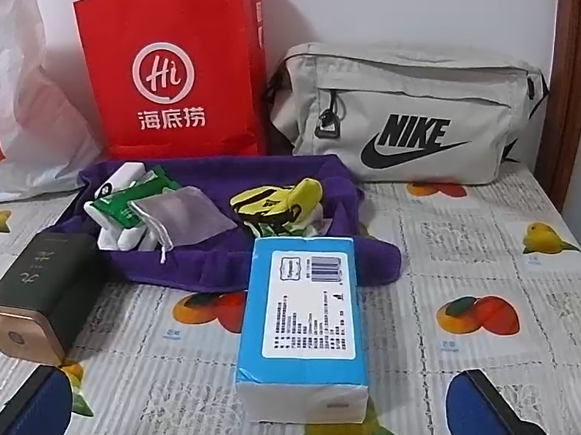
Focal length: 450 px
What's the blue tissue pack @ (306,308)'s width?
I'd estimate 8.7 centimeters.
Which is farther away in this picture, the grey drawstring pouch @ (180,216) or the dark green box @ (40,285)?
The grey drawstring pouch lies farther out.
